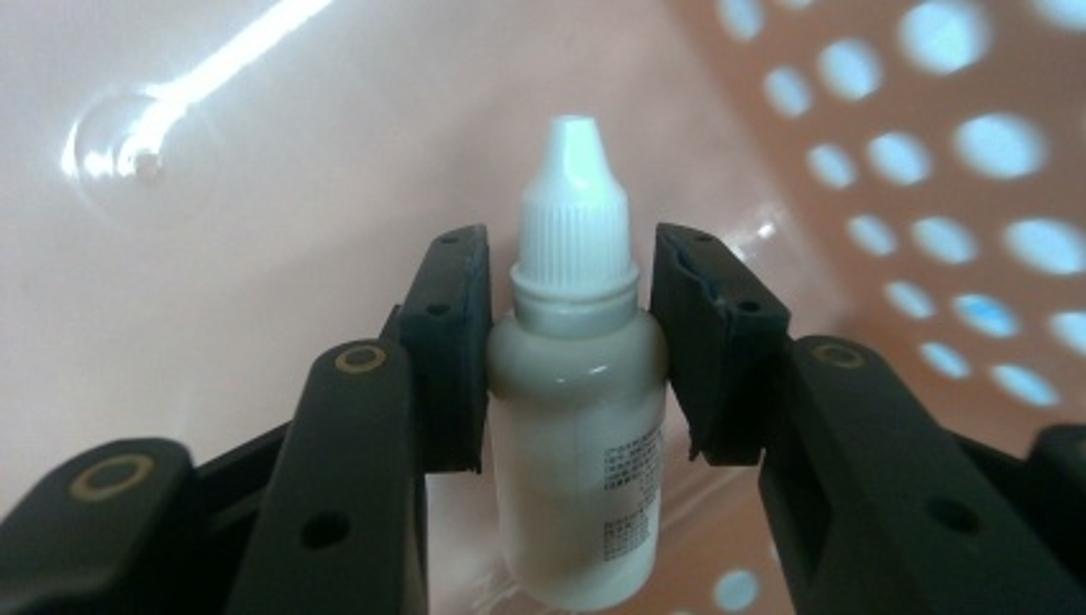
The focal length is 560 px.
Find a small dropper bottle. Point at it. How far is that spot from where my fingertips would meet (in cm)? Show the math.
Where the fingertips would meet: at (568, 284), depth ≈ 10.8 cm
Small dropper bottle: at (577, 424), depth ≈ 9.1 cm
Forward = object depth - fingertip depth = 9.1 - 10.8 = -1.7 cm
Right of the fingertips ≈ 0.1 cm
Down from the fingertips ≈ 2.4 cm
Total distance = √(forward² + right² + down²) = √((-1.7)² + 0.1² + 2.4²) = 2.9 cm
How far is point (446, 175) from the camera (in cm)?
11.0
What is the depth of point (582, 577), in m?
0.099
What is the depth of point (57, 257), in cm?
10.7
